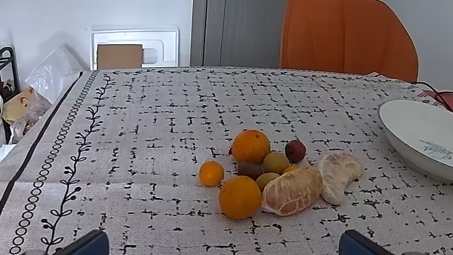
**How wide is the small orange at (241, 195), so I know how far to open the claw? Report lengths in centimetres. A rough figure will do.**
Roughly 4 centimetres.

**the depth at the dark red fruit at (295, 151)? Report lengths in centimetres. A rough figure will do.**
Close to 39 centimetres.

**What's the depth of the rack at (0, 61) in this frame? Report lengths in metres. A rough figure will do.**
I'd estimate 1.53 metres.

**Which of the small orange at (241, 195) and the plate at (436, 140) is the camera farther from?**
The plate, I'd say.

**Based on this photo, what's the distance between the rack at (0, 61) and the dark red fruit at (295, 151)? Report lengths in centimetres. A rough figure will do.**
The distance is about 177 centimetres.

